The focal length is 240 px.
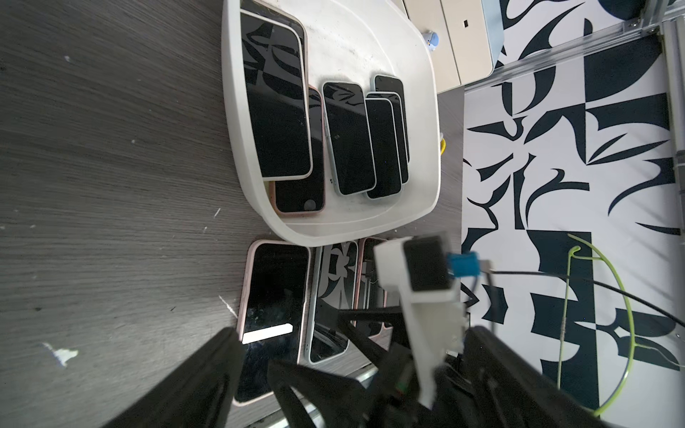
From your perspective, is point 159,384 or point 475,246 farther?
point 475,246

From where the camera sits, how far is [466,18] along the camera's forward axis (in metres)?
0.399

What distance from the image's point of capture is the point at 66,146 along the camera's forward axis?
0.162m

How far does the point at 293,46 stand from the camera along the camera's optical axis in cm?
25.5

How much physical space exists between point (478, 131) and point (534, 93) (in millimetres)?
168

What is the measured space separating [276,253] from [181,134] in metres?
0.140

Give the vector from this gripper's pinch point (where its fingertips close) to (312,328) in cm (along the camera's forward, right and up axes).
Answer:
(20.9, -4.5, -9.5)

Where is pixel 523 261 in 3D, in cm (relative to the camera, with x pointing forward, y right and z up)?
(68.3, 50.2, -14.8)

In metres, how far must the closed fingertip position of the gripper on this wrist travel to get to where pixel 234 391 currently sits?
0.051

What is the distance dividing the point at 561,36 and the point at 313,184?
79.3cm

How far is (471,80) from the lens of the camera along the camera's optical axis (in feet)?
1.481

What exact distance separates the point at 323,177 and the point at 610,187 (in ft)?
2.373

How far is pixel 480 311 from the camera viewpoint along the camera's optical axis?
0.745m

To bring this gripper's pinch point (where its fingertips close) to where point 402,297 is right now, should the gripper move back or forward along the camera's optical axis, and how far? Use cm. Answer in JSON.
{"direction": "forward", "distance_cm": 5.4}

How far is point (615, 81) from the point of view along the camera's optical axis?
59.1 centimetres

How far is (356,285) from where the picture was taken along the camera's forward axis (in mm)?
365

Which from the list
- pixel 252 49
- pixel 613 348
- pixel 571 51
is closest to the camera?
pixel 252 49

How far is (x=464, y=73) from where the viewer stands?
0.452m

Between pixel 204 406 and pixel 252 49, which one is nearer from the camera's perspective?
pixel 204 406

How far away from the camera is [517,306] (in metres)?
0.682

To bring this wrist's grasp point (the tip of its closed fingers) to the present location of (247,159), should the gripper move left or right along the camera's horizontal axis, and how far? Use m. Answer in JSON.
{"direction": "left", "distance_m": 0.073}

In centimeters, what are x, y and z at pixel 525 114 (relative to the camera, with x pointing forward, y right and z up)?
(71.7, 53.2, 25.9)

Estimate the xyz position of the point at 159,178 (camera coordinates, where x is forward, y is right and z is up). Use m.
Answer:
(0.199, -0.157, 0.022)

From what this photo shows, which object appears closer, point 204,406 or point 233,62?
point 204,406

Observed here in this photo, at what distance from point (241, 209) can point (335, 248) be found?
0.138m

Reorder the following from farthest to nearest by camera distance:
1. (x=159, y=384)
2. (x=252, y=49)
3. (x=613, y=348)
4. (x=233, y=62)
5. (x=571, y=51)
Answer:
(x=571, y=51)
(x=613, y=348)
(x=252, y=49)
(x=233, y=62)
(x=159, y=384)

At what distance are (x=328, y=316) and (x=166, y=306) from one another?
0.186 meters
